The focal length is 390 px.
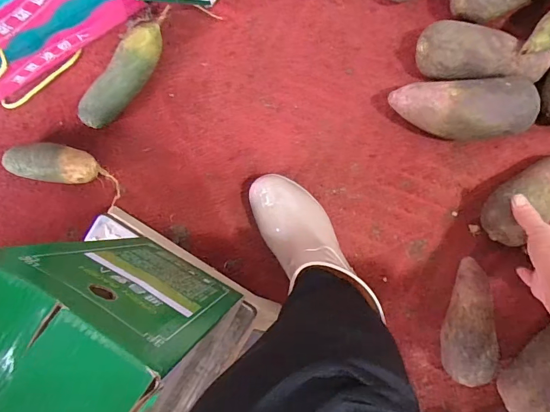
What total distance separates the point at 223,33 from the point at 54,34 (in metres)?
0.240

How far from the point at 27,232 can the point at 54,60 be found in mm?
267

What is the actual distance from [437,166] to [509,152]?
9.5cm

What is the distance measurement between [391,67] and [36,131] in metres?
0.549

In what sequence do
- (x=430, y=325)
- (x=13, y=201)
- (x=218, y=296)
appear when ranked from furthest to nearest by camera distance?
(x=13, y=201) > (x=430, y=325) > (x=218, y=296)

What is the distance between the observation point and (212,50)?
59.7cm

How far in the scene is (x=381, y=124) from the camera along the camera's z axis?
57.1 cm

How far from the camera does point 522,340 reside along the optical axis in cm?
51.6

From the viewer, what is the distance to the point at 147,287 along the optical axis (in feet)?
1.033

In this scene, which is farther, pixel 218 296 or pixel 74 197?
pixel 74 197

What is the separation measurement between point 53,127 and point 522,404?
0.752 metres

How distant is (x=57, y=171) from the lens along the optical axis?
551 millimetres

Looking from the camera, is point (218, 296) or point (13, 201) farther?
point (13, 201)

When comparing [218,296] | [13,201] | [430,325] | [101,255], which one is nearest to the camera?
[101,255]

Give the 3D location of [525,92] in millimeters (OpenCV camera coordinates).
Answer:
(302, -137, 475)

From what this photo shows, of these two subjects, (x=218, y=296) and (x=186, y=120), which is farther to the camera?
(x=186, y=120)

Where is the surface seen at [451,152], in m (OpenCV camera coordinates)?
(0.248, -0.076, 0.554)

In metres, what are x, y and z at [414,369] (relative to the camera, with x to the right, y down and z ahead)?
(0.194, 0.228, 0.549)

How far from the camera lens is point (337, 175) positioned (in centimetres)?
57.3

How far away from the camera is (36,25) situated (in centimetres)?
52.6

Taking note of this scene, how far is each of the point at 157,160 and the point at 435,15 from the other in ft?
1.497

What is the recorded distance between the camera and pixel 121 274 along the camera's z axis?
1.028 ft

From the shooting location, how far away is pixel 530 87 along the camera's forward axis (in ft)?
1.580
